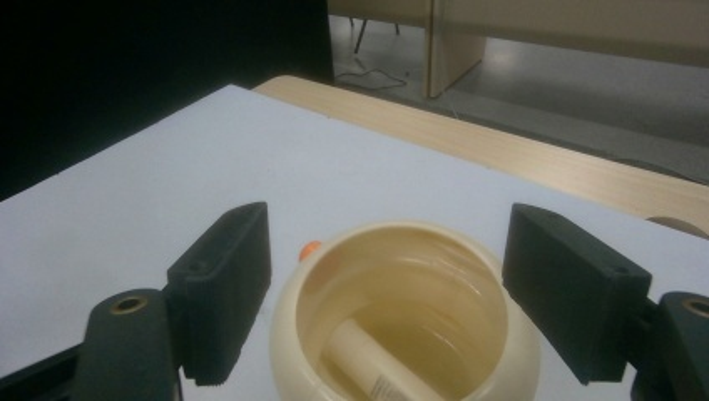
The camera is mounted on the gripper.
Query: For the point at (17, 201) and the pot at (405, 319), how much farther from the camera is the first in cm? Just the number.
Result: 17
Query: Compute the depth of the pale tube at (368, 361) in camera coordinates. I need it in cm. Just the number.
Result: 18
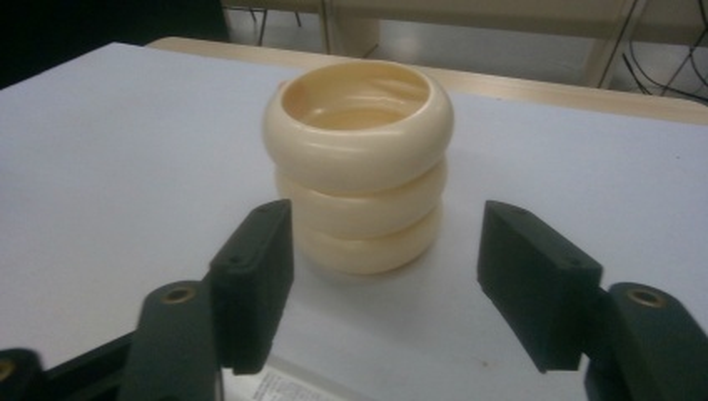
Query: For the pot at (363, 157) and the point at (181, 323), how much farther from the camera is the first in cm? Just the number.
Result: 11
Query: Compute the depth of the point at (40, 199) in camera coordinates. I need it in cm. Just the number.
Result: 30
